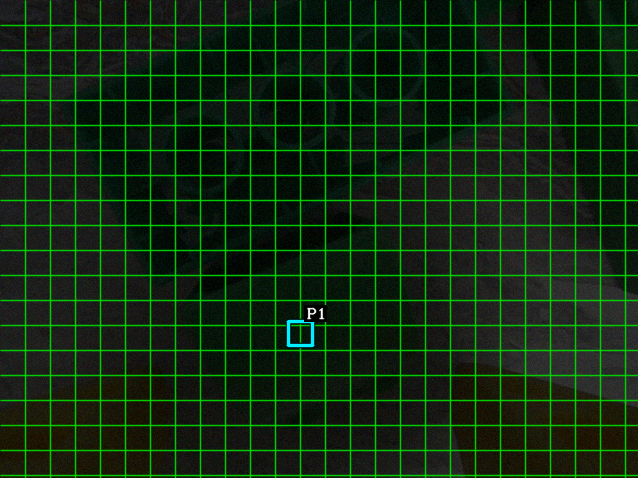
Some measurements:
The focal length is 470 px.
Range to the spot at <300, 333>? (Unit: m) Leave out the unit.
0.07
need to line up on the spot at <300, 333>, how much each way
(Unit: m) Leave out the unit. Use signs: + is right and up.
[0.00, 0.03]
